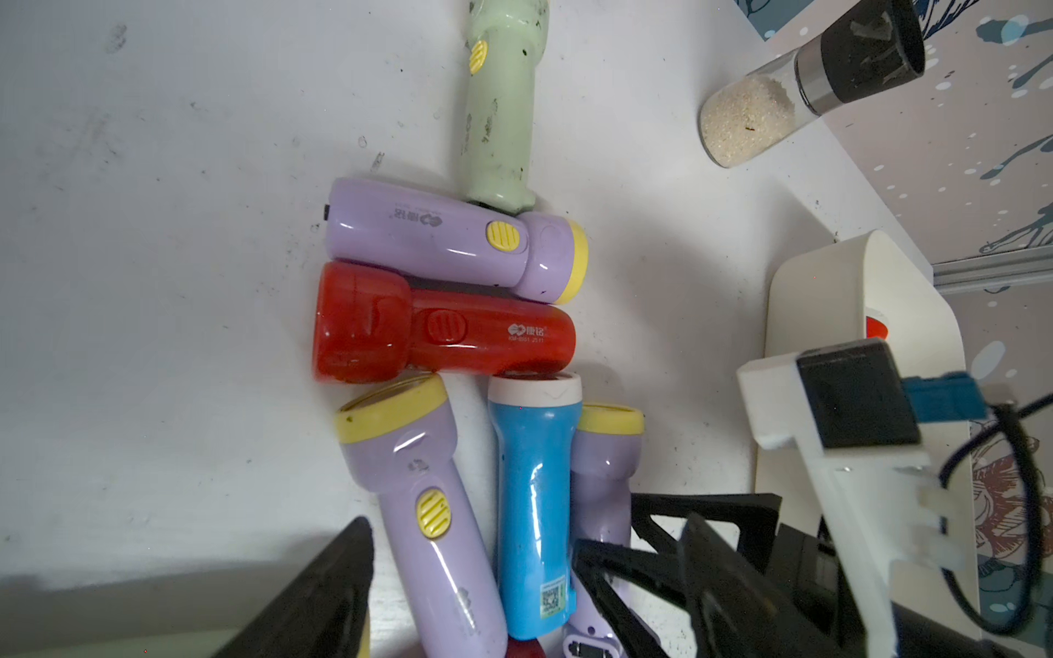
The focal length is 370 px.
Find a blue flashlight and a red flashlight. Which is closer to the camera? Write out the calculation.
Blue flashlight: pixel (535, 405), depth: about 16.9 cm
Red flashlight: pixel (385, 327), depth: about 14.0 cm
Compare the depths: 14.0 < 16.9
Answer: red flashlight
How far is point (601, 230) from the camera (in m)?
0.259
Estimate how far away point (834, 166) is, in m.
0.472
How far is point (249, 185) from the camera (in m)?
0.159
